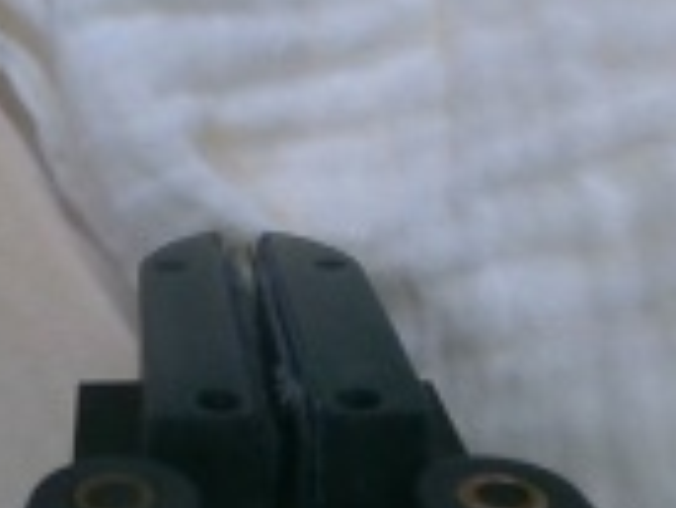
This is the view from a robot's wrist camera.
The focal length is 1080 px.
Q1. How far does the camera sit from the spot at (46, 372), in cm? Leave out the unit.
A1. 12

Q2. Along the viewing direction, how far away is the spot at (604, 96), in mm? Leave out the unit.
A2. 104

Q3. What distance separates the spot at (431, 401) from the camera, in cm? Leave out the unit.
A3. 8

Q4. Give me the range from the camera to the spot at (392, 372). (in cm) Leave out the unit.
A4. 8

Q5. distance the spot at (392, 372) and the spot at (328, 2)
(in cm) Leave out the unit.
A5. 5

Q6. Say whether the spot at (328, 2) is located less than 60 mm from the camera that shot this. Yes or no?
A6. no

